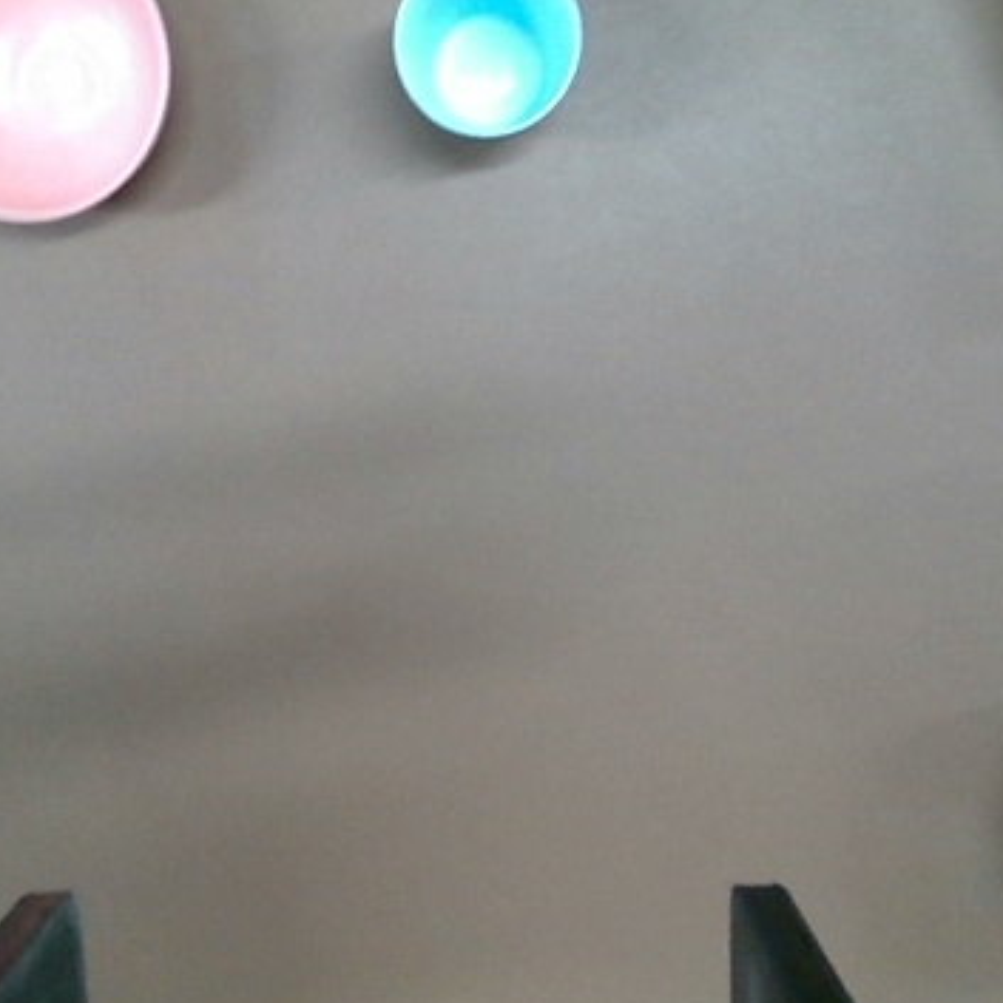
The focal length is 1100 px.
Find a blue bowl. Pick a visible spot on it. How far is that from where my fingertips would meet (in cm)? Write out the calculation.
Where the fingertips would meet: pixel (411, 902), depth: about 16.4 cm
Blue bowl: pixel (487, 21), depth: about 51.9 cm
Forward = object depth - fingertip depth = 51.9 - 16.4 = 35.5 cm
Right of the fingertips: about 1.2 cm
Down from the fingertips: about -28.8 cm
Straight-line distance = sqrt(forward^2 + right^2 + down^2) = sqrt(35.5^2 + 1.2^2 + (-28.8)^2) = 45.7 cm
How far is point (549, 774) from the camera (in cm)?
60.6
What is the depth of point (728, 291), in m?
0.552
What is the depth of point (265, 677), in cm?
59.7
